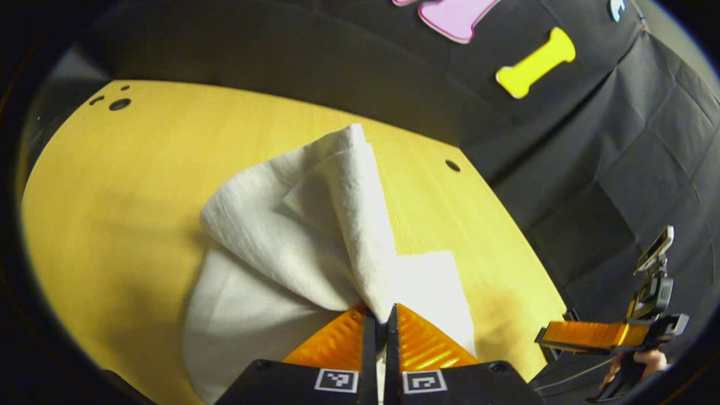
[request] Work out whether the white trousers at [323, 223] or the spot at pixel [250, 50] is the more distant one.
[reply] the spot at pixel [250, 50]
